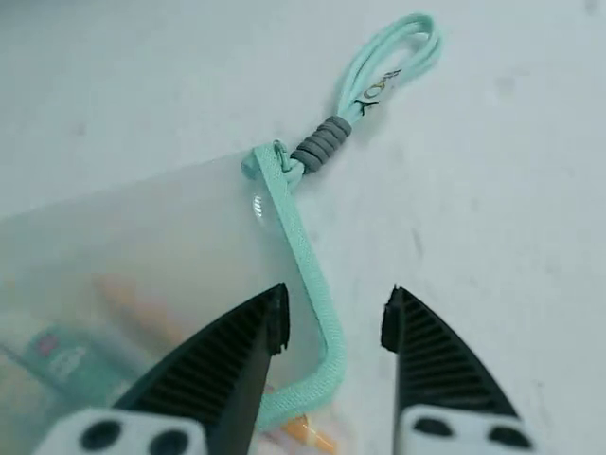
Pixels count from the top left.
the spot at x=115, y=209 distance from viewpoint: 23.8 cm
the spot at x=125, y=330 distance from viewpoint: 21.4 cm
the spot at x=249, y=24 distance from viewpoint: 27.8 cm
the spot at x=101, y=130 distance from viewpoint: 25.7 cm
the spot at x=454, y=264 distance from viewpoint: 21.4 cm
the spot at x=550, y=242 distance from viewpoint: 21.4 cm
